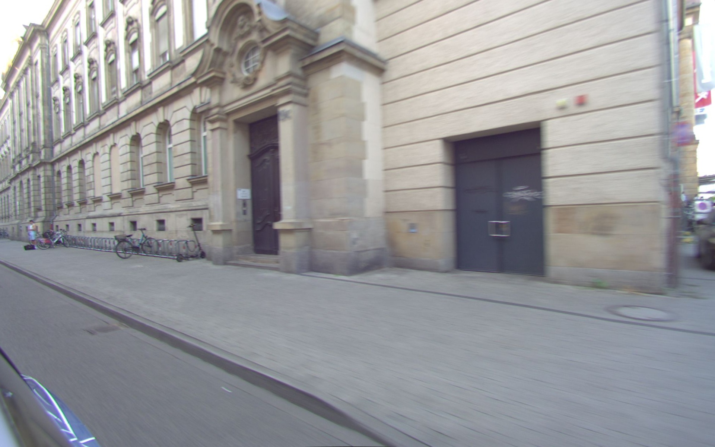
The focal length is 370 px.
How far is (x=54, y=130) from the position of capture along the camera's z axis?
99.9 feet

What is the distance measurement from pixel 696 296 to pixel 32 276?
642 inches

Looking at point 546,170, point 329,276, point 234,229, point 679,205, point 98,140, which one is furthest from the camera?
point 98,140

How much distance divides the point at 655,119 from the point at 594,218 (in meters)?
1.78

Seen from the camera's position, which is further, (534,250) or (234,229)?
(234,229)

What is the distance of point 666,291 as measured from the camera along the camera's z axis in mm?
6027

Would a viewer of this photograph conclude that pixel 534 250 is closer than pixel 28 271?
Yes

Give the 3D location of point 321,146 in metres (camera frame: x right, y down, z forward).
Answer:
(-0.76, -1.80, 9.11)

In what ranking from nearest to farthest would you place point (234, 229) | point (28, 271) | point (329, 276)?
point (329, 276) < point (234, 229) < point (28, 271)

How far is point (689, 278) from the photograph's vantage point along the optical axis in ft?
22.0

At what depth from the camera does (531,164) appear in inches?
311

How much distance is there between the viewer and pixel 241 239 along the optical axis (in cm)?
1147

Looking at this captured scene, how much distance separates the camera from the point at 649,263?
6.11 m

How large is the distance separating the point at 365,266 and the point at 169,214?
34.8 feet

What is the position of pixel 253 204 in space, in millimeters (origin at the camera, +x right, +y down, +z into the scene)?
(-3118, -544, 11728)

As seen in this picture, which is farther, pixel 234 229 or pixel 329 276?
pixel 234 229

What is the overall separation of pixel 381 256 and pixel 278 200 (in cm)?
349

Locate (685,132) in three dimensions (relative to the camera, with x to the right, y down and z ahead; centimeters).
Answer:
(518, -136, 578)

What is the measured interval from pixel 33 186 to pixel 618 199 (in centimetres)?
4210

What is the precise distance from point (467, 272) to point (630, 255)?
10.5 ft

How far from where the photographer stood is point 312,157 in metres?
9.35

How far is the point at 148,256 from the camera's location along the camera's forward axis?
15.6 metres

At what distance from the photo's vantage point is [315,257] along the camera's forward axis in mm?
9188
